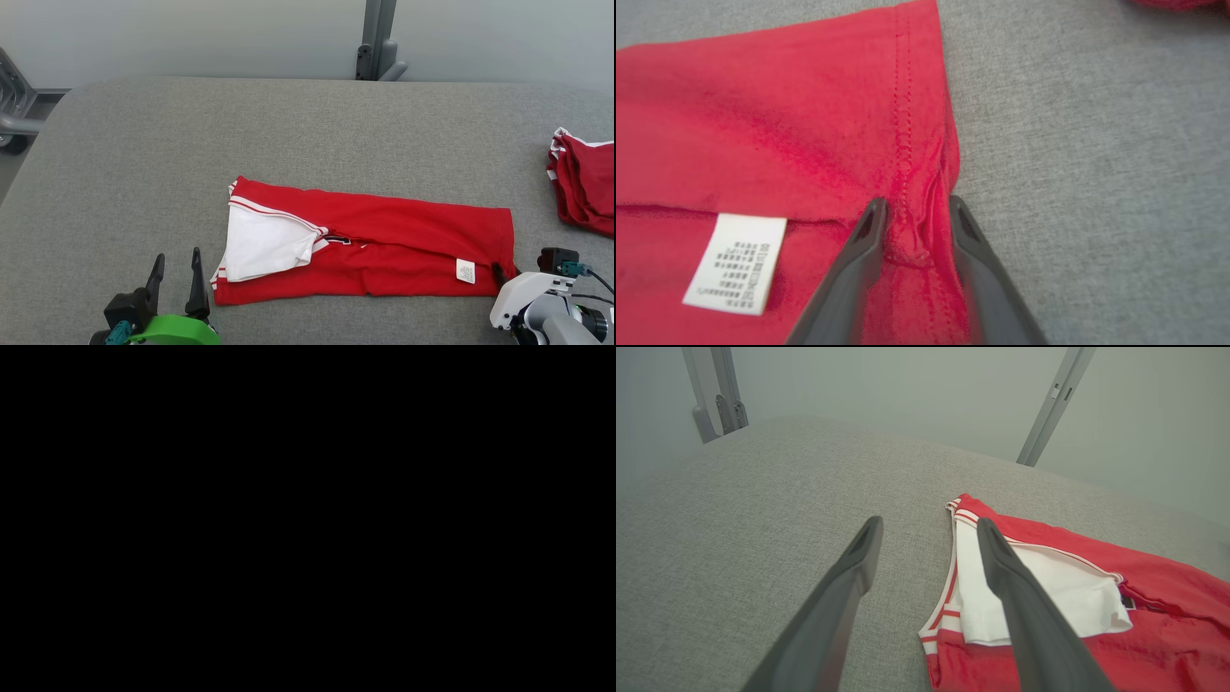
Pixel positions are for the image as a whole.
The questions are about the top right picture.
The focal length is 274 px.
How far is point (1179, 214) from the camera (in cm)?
8.6
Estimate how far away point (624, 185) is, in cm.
11.5
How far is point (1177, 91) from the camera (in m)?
0.098
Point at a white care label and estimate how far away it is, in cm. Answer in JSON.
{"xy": [737, 260], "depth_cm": 9.9}
